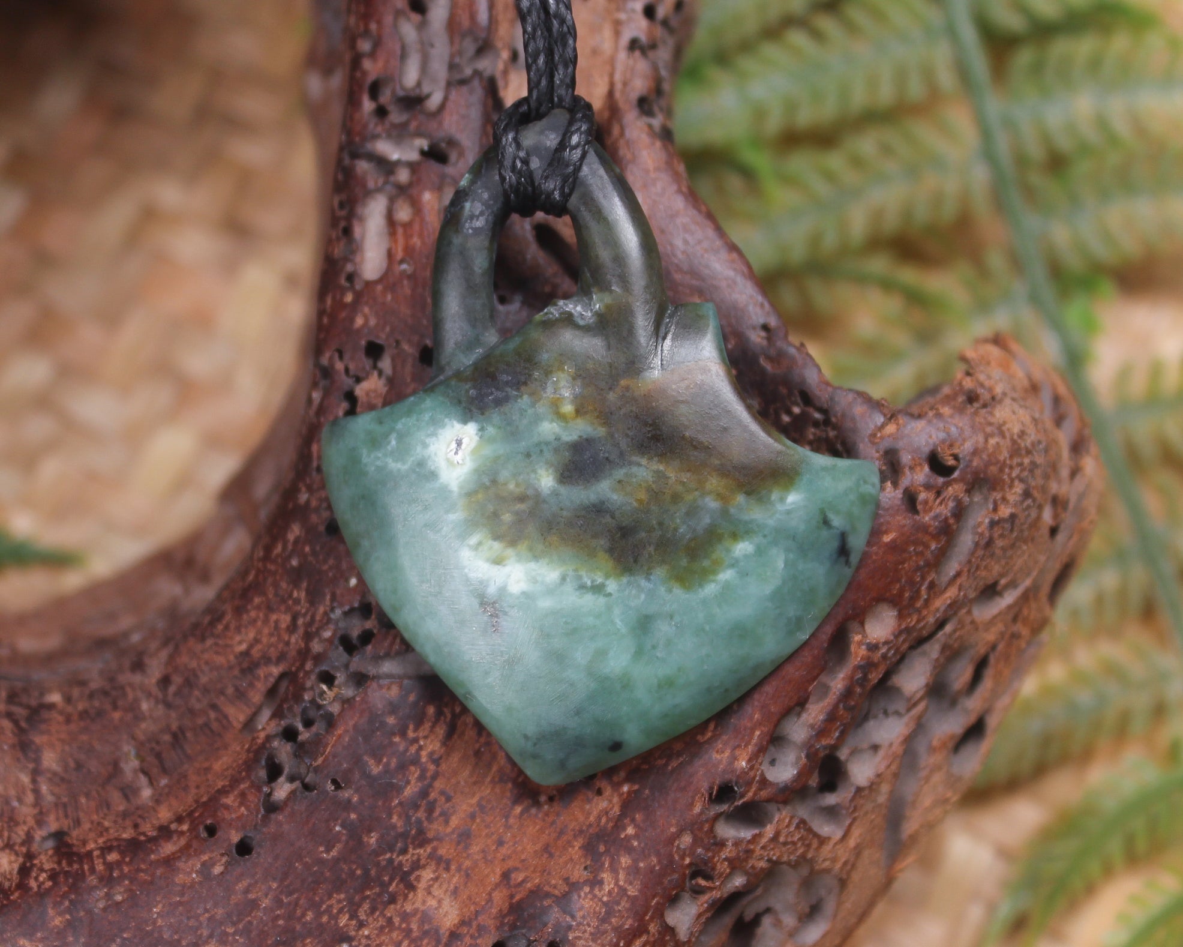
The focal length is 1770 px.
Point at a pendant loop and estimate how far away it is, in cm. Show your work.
Location: (597, 246)
Edge pixels: (437, 260), (657, 254)
Size in pixels = sqrt((657 - 437)^2 + (260 - 254)^2) = 220 px
Real size: about 1.5 cm
Distance from the camera = focal length * real size / size in pixels = 1770 * 1.5 / 220 = 12.1 cm
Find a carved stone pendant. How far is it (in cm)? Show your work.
Location: (588, 496)
Edge pixels: (470, 174), (678, 733)
Size in pixels = sqrt((678 - 470)^2 + (733 - 174)^2) = 596 px
Real size: about 4.0 cm
Distance from the camera = focal length * real size / size in pixels = 1770 * 4.0 / 596 = 11.9 cm
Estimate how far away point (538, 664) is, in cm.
11.7
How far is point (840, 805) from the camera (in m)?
0.12
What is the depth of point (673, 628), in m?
0.12
